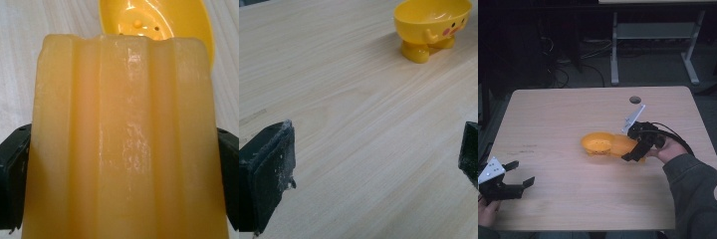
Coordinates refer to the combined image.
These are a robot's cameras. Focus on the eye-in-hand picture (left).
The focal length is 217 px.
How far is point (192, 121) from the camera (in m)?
0.077
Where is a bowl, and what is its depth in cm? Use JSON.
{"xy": [157, 23], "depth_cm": 20.8}
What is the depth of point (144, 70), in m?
0.080
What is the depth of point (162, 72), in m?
0.081
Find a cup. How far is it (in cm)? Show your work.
Position in the image: (186, 20)
Edges: (103, 32), (211, 32)
Span in pixels = 211 - 103 = 108 px
True span ≈ 9.5 cm
Distance from the camera = focal length × true span / span in pixels = 217 × 9.5 / 108 = 19.1 cm
